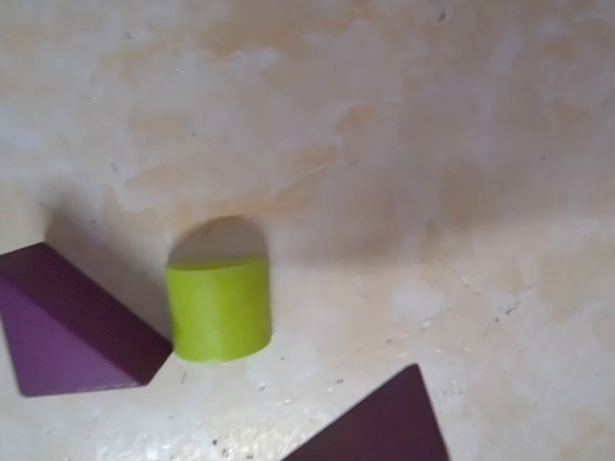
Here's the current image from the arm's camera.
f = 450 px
Operator: Am I right that the lime-green stub is wider than 0.88 inches? Return a boolean.
Robot: true
Operator: What's the depth of the lime-green stub in this frame? Round it.
Robot: 6 inches
